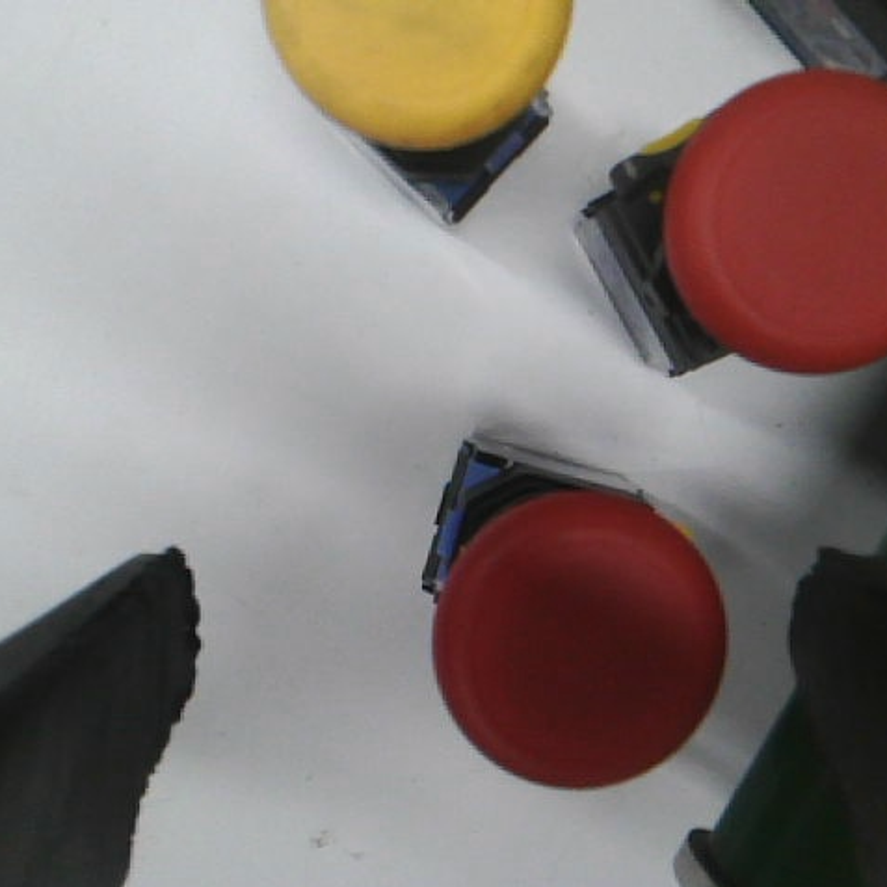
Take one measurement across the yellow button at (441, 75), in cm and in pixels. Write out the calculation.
Physical size: about 3.1 cm
Opposite edges: (292, 75), (547, 75)
Apparent size = 547 - 292 = 255 px
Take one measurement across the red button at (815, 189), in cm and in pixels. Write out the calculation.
Physical size: about 3.7 cm
Opposite edges: (815, 71), (815, 370)
Apparent size = 370 - 71 = 299 px
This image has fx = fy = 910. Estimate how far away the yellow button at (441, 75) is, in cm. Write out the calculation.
Distance = focal length * physical size / apparent size = 910 * 3.1 / 255 = 11.1 cm
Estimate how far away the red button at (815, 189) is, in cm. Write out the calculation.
Distance = focal length * physical size / apparent size = 910 * 3.7 / 299 = 11.3 cm
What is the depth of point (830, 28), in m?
0.169
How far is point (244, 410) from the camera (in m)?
0.186
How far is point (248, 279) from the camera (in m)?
0.184
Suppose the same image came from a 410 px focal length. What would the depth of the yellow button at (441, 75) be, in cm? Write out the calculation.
Distance = focal length * physical size / apparent size = 410 * 3.1 / 255 = 5.0 cm
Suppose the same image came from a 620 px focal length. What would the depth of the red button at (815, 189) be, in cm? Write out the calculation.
Distance = focal length * physical size / apparent size = 620 * 3.7 / 299 = 7.7 cm
